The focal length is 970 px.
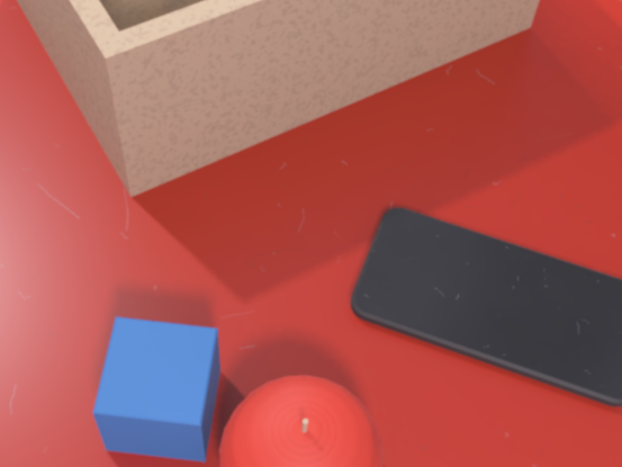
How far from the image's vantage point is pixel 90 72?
0.530 meters

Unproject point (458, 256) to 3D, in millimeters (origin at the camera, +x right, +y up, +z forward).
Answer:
(85, -13, 560)

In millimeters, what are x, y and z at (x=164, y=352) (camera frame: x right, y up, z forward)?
(-71, -58, 471)

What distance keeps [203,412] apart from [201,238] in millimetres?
138

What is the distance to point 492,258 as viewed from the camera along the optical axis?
1.838 ft

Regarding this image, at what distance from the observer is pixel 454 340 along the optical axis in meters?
0.531

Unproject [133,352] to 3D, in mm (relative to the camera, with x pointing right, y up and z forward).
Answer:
(-86, -58, 470)

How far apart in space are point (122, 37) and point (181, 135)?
0.283 feet

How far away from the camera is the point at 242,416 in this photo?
44.7 cm

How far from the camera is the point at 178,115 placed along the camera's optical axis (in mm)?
544

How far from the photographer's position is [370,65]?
60.6 centimetres

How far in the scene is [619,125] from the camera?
62.9 cm

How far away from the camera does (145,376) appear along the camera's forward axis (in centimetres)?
46.4

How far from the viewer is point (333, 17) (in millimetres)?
549

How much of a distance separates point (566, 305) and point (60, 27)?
1.074 feet
